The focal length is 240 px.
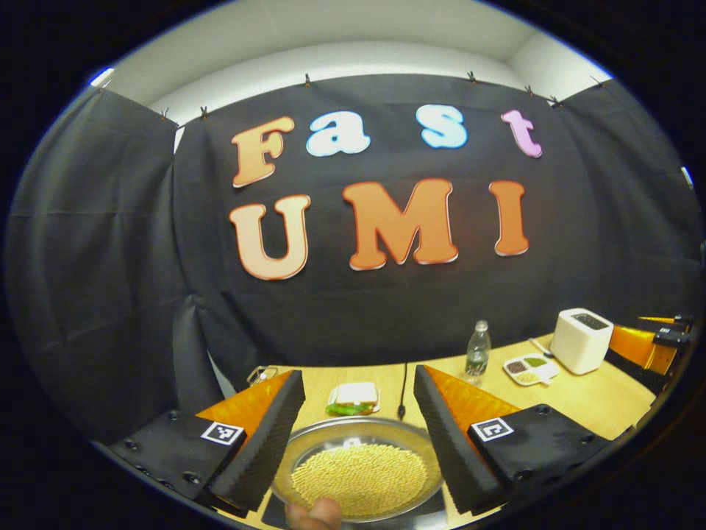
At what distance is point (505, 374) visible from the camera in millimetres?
555

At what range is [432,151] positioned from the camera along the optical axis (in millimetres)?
715

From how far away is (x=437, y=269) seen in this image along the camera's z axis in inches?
29.51

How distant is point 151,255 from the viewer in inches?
25.85

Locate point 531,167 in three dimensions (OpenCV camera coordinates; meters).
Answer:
(0.721, -0.451, 0.669)

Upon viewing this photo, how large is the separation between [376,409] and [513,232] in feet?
2.602

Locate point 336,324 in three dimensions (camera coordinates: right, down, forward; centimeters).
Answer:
(-6.0, 24.4, 82.6)

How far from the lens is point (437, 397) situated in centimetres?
9.8

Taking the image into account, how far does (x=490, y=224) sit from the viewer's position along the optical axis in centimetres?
71.0

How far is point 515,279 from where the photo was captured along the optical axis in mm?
721

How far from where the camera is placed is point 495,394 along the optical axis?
0.476 m

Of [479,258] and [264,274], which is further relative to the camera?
[264,274]

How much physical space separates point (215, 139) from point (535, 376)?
1626mm

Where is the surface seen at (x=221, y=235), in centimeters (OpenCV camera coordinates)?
(-53.6, -13.9, 84.9)

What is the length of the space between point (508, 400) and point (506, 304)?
42.2 cm

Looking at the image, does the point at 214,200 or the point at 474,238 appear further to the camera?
the point at 214,200

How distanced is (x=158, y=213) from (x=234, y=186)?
0.366m

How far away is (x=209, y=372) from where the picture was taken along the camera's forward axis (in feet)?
2.399

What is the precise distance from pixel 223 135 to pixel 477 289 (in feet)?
4.244

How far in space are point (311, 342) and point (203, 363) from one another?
46.4 centimetres

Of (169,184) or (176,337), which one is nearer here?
(176,337)
